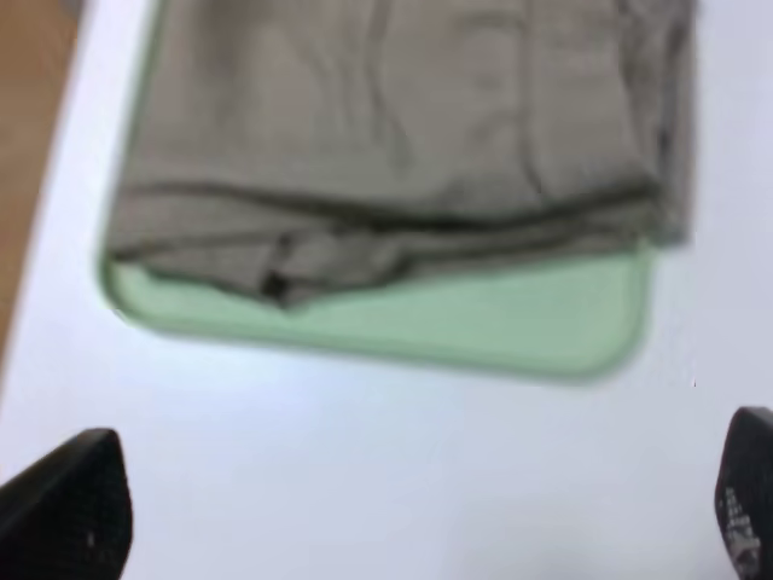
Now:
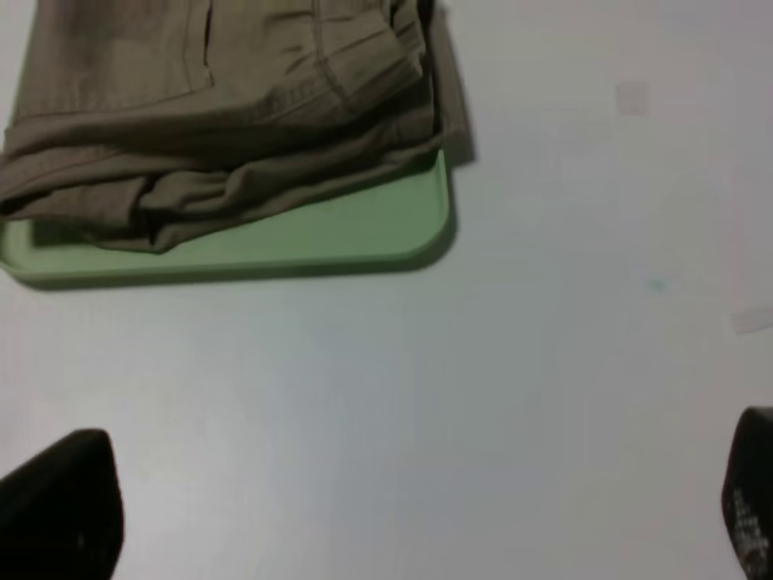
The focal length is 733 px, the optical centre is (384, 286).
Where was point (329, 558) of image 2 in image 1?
out of view
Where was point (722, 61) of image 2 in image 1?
out of view
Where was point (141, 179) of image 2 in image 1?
[272, 241]
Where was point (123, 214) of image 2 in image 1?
[249, 284]
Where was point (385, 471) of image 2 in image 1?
out of view
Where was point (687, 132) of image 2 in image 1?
out of view
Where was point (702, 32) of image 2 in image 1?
out of view
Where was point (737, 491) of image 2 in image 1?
on the gripper
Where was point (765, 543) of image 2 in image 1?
on the gripper
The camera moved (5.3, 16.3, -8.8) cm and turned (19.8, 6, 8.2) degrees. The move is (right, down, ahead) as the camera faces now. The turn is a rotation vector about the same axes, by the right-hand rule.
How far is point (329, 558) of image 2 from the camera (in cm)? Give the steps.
Match in image 1: out of view, so can't triangulate
Depth ≈ 33.8 cm
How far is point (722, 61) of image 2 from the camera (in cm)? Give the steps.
Match in image 1: out of view, so can't triangulate
Depth ≈ 47.8 cm
